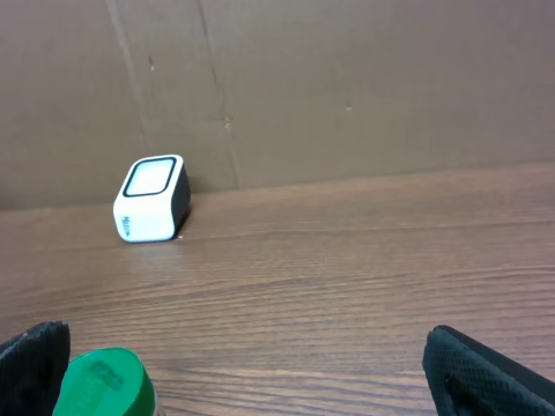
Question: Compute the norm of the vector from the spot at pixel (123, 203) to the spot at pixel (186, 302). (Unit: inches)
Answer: Roughly 7.8 in.

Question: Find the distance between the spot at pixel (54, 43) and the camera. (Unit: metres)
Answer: Roughly 0.584 m.

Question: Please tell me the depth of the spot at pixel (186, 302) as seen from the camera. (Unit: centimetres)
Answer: Roughly 39.9 cm.

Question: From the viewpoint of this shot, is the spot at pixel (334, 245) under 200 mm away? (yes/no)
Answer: No.

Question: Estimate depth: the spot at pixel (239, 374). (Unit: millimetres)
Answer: Roughly 306 mm.

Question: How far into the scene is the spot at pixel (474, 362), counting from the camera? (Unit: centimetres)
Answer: Roughly 7.8 cm.

